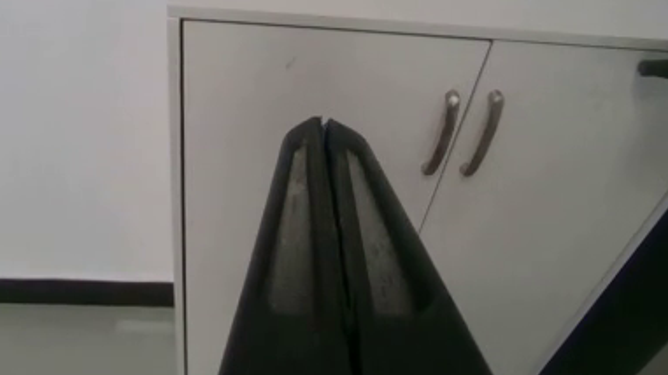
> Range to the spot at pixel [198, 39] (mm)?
394
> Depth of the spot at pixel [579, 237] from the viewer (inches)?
24.8
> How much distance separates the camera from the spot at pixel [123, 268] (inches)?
37.9
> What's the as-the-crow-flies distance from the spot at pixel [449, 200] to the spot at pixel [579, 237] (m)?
0.165
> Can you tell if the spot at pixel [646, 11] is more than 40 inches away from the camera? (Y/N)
N.
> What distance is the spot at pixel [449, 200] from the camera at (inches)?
22.1
